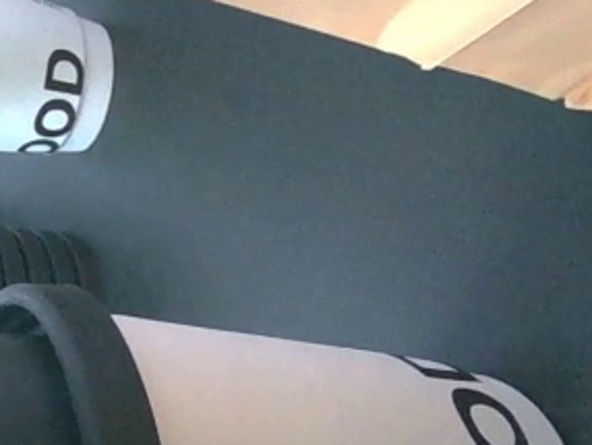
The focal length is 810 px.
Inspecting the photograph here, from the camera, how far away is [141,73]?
1.122ft

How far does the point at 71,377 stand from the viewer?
0.105 m

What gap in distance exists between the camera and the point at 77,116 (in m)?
0.357

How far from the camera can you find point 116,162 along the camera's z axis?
1.158 feet

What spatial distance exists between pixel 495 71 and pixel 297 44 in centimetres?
12.8

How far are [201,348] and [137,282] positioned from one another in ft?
0.686

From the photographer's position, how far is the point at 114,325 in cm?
11.6

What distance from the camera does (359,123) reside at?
23.2 cm

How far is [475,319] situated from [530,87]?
6.2cm

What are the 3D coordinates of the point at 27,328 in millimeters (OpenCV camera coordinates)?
(-43, 17, 126)

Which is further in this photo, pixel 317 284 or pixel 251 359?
pixel 317 284

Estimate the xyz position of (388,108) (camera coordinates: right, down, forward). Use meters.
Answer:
(0.024, -0.030, 0.224)

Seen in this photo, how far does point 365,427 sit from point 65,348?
0.050 metres

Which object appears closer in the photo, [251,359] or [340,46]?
[251,359]

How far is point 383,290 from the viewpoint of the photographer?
8.56 inches

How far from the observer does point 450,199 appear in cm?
20.3

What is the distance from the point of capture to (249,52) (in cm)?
27.9

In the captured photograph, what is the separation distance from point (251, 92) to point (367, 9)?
0.167 m

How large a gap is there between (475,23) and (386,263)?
0.344ft

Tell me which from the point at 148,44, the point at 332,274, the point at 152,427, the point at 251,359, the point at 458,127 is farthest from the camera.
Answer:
the point at 148,44

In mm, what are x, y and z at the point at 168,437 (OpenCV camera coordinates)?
(-17, 28, 104)

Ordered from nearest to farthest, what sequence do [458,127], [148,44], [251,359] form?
[251,359]
[458,127]
[148,44]

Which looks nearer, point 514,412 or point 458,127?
point 514,412
